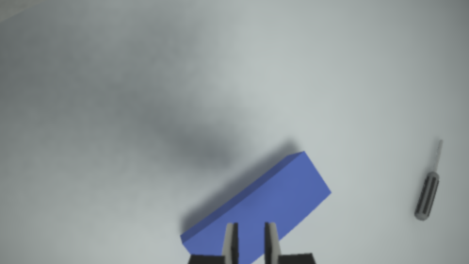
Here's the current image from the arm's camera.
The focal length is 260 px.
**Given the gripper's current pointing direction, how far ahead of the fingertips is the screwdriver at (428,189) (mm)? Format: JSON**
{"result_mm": 161}

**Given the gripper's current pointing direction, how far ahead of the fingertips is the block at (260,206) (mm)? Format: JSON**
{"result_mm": 71}

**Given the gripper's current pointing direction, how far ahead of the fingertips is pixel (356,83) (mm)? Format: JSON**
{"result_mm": 192}

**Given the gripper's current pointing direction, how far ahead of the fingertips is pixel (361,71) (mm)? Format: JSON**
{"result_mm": 202}

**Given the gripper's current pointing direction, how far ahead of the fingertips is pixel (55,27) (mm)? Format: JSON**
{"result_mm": 95}

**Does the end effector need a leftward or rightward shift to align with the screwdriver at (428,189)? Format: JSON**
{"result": "right"}

